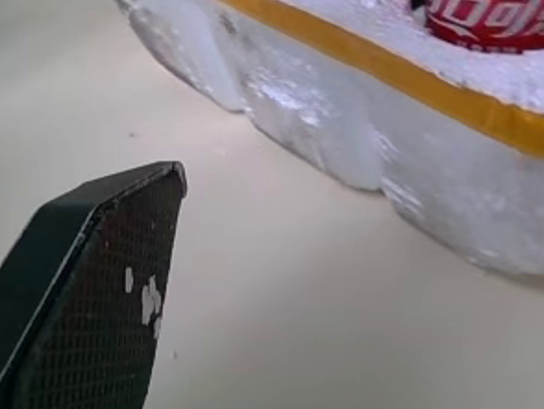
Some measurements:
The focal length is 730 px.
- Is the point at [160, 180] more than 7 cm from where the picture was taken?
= yes
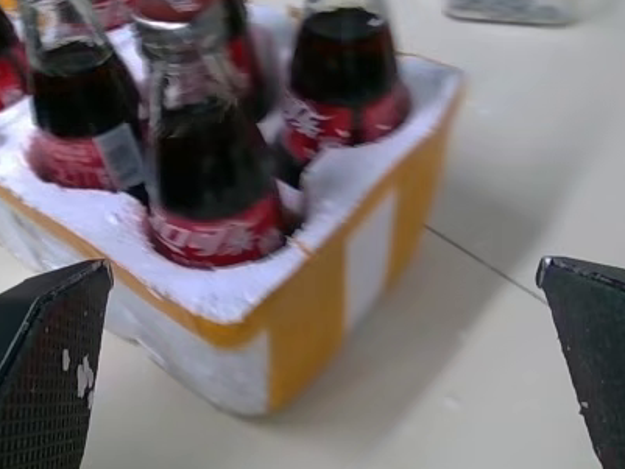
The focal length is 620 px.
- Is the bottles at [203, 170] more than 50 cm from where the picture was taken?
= no
